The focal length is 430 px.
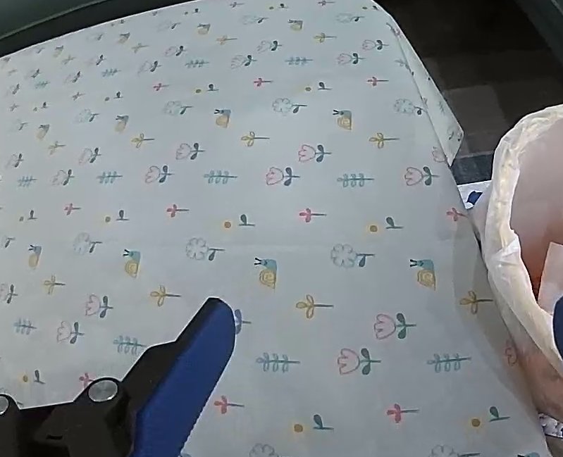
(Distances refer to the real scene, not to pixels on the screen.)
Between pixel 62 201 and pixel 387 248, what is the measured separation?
26.1cm

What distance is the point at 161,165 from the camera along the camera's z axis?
1.083 ft

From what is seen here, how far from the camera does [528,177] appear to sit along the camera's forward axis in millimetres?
309

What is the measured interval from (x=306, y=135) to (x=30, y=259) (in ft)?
0.80

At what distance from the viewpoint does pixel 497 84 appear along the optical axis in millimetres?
891

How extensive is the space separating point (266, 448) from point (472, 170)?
71.3cm

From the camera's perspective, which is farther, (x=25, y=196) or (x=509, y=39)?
(x=509, y=39)

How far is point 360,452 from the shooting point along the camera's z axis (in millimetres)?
214

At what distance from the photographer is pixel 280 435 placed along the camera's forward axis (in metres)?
0.23

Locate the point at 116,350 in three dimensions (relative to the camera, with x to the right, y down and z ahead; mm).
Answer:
(-111, 80, 264)

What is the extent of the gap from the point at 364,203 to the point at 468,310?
0.10m

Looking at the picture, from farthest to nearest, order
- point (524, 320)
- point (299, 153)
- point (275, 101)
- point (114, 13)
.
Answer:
point (114, 13)
point (275, 101)
point (299, 153)
point (524, 320)

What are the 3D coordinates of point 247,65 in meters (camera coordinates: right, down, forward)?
(-0.035, -0.144, 0.373)

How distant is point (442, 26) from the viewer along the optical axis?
1.01 metres

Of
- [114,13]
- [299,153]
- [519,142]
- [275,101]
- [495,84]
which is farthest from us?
[495,84]

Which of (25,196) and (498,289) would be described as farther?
(25,196)

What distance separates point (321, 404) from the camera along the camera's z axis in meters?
0.23

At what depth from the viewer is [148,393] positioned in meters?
0.08

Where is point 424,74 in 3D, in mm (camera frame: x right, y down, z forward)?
(169, -186, 481)

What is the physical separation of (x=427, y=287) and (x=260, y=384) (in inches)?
4.55

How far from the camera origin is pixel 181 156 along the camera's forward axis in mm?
331

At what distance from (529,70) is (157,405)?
1.12 m

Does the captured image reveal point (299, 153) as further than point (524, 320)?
Yes
